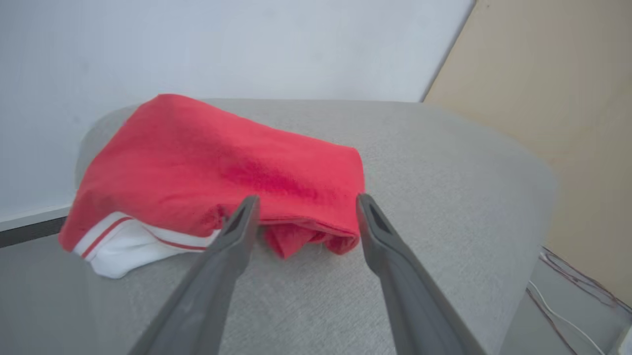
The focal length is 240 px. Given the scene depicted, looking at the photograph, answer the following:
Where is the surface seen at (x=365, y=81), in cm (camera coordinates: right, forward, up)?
(15.6, 74.3, 29.3)

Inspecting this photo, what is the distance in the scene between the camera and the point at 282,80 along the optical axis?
0.599 meters

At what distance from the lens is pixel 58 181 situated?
0.438 metres

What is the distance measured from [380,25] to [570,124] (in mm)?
605

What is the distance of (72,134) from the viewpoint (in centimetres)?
41.0

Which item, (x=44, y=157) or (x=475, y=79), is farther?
(x=475, y=79)

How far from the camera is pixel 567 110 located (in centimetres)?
64.6

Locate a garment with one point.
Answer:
(222, 158)

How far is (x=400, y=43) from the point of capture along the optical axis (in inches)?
28.61

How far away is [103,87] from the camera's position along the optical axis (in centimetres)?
39.9

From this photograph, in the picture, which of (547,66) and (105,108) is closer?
(105,108)

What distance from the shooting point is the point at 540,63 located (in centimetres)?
66.6

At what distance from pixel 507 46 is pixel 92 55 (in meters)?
1.025

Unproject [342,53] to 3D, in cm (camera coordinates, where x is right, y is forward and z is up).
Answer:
(7.5, 64.2, 32.7)

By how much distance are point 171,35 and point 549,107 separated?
3.201 ft

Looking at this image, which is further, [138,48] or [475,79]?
[475,79]

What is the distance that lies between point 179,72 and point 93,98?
0.489 feet

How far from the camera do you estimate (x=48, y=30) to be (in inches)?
12.35
